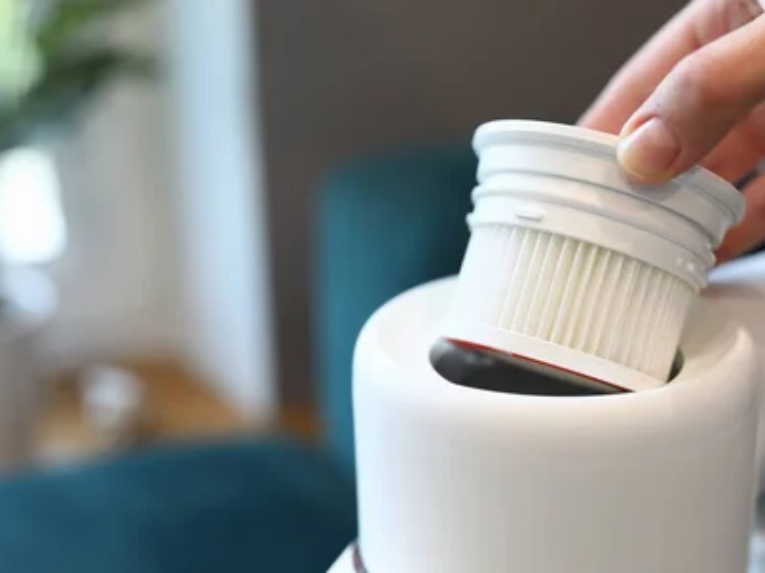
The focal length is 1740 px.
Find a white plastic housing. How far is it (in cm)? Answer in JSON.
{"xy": [553, 492], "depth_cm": 41.3}
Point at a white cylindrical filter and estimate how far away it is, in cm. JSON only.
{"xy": [583, 255], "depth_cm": 42.6}
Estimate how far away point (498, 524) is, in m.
0.418
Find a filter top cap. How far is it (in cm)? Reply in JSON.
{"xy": [602, 169], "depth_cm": 41.9}
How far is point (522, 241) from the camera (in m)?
0.431
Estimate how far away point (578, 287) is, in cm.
42.5
